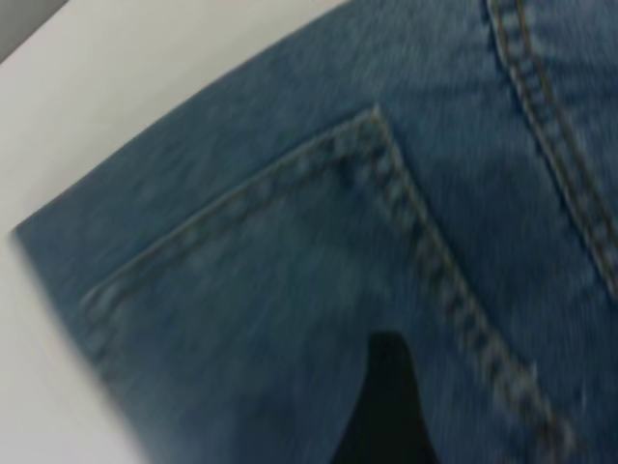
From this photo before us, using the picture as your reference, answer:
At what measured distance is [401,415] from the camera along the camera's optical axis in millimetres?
95

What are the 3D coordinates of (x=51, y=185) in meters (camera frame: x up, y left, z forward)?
(0.031, 0.152, 0.345)

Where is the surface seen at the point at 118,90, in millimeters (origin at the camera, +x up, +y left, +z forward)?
(88, 117, 354)

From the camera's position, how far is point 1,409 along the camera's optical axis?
32.0cm

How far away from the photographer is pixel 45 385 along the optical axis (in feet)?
1.051

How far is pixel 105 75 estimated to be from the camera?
0.357 m

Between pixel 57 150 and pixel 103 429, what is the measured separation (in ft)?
0.529

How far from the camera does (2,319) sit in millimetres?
330

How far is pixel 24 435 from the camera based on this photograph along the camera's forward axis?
31.6cm

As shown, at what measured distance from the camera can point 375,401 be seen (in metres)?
0.101

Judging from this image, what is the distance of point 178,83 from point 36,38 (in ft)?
0.314

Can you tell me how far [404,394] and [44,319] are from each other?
279mm

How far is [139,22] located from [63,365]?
0.206 metres

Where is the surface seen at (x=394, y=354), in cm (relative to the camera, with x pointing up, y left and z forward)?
(-2.3, -1.6, 11.7)

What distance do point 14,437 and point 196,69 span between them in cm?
22.7

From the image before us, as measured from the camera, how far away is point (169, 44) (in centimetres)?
35.8

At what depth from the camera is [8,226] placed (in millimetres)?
342

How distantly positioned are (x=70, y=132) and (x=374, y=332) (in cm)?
21.6
